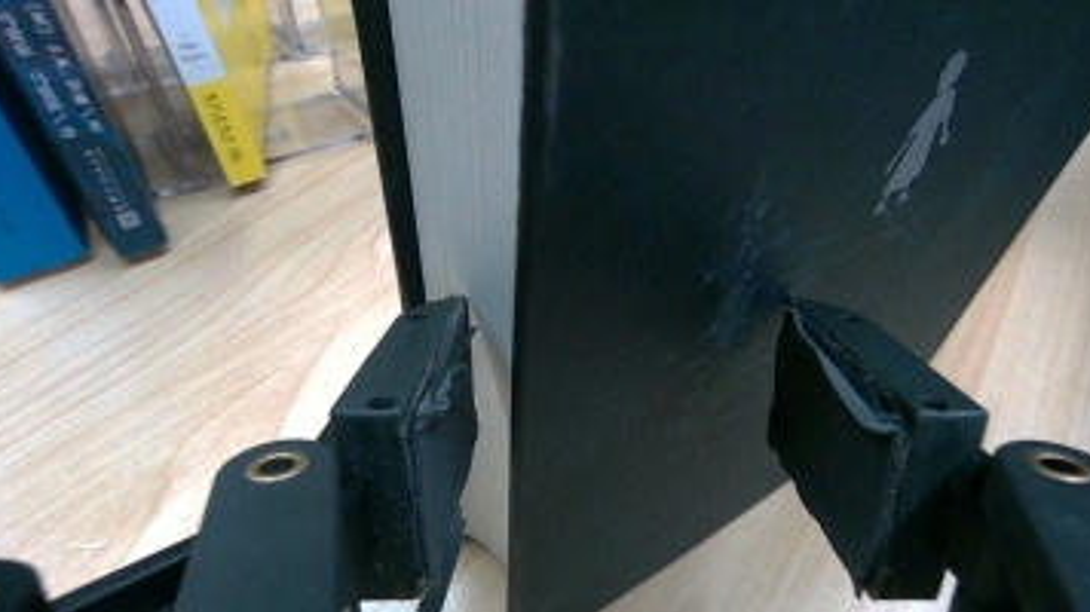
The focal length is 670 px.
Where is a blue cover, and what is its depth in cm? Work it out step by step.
Location: (68, 90)
Endpoints: (49, 136), (102, 107)
Apparent span = sqrt((102 - 49)**2 + (136 - 107)**2) = 60 px
True span ~ 1.7 cm
Distance from the camera = focal length * true span / apparent span = 670 * 1.7 / 60 = 19.0 cm
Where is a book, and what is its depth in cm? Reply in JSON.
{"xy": [7, 206], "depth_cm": 20.0}
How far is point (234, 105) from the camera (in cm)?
23.6
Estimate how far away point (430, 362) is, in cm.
8.5
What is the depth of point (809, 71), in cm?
8.5
